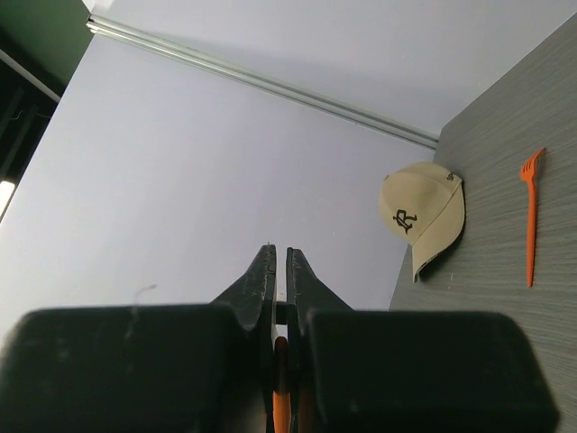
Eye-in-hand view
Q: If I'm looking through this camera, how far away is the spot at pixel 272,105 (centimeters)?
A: 90.0 centimeters.
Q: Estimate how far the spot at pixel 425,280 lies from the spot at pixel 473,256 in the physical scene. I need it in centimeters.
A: It's about 15.0 centimeters.
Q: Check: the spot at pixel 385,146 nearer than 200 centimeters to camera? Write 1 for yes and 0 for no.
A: 1
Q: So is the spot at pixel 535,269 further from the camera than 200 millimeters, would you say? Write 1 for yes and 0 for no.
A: 1
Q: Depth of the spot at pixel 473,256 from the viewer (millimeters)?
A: It's 500 millimeters away.
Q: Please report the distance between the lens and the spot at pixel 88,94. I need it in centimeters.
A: Roughly 89.0 centimeters from the viewpoint.
